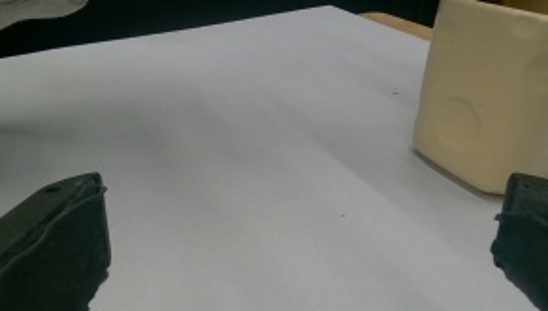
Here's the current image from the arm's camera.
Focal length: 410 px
camera range gap pixel [268, 104] over pixel [255, 161]	7.5 centimetres
camera range gap pixel [419, 217] over pixel [140, 272]	3.3 centimetres
camera range gap pixel [127, 193] over pixel [189, 253]	4.4 centimetres
